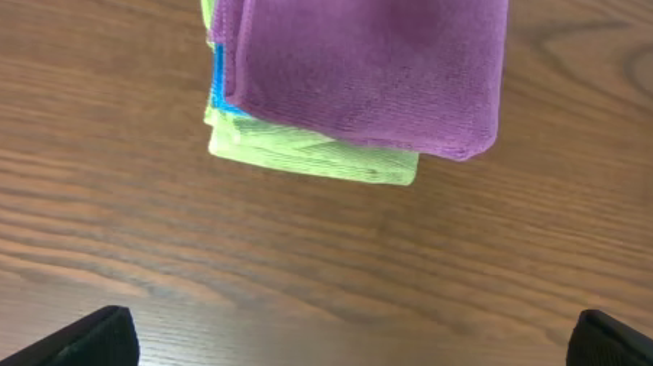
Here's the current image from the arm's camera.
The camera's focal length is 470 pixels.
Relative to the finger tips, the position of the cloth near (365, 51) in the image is higher.
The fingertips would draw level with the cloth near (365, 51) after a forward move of 6 inches.
